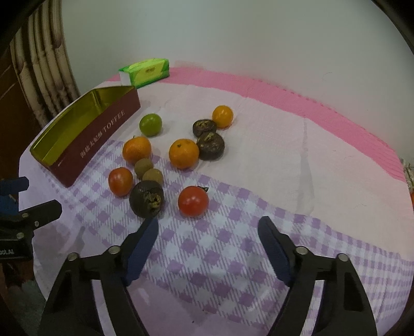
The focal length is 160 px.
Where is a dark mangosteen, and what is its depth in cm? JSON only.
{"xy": [147, 198], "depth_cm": 14.4}
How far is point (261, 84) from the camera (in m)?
0.40
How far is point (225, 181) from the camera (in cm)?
19.6
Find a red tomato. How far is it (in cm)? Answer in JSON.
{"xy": [193, 201], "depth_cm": 15.3}
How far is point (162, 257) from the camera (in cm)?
14.1
